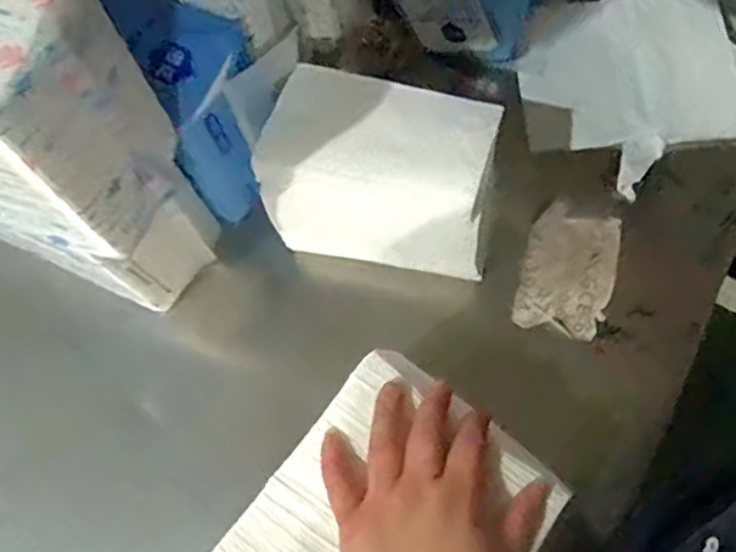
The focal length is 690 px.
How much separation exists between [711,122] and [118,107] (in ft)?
1.53

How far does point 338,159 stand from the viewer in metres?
0.46

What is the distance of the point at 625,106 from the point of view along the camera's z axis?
578 mm

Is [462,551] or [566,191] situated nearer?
[462,551]

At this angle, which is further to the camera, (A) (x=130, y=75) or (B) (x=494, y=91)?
(B) (x=494, y=91)

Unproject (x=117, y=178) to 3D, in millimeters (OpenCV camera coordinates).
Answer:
(-131, -51, 372)

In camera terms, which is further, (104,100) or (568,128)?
(568,128)

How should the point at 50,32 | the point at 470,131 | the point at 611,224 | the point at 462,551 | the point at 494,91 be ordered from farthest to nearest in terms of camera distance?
the point at 494,91
the point at 611,224
the point at 470,131
the point at 462,551
the point at 50,32

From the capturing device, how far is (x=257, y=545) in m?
0.42

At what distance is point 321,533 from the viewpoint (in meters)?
0.42

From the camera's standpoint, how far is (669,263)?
542 mm

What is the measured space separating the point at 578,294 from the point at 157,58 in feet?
1.14

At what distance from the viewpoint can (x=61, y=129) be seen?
316 millimetres

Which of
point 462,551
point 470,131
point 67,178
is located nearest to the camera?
point 67,178

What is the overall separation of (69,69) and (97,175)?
0.06m

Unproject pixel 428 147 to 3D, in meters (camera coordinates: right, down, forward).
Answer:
(0.040, -0.084, 0.452)

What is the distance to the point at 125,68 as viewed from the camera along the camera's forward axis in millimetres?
355

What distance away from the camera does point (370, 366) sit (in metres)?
0.45

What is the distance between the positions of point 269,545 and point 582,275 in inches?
12.00

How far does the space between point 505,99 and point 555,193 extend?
4.09 inches

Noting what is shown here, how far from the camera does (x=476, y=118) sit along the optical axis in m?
0.46

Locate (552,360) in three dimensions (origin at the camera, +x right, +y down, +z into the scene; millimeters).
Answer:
(144, 66, 528)

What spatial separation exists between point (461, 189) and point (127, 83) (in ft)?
0.67
